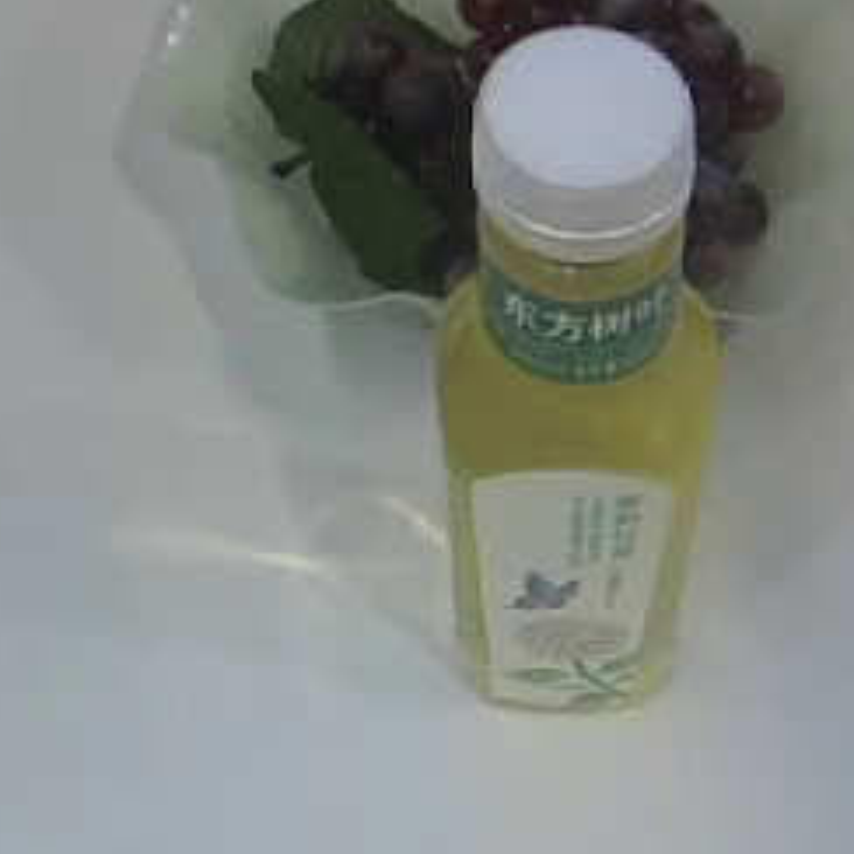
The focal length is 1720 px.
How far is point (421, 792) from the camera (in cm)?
46.2
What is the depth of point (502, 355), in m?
0.35
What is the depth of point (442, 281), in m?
0.49
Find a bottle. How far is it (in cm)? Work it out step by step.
Location: (579, 365)
Opposite edges: (439, 369), (719, 369)
Size in the image = 719 - 439 = 280 px
True size ≈ 5.9 cm
Depth = focal length × true size / size in the image = 1720 × 5.9 / 280 = 36.2 cm
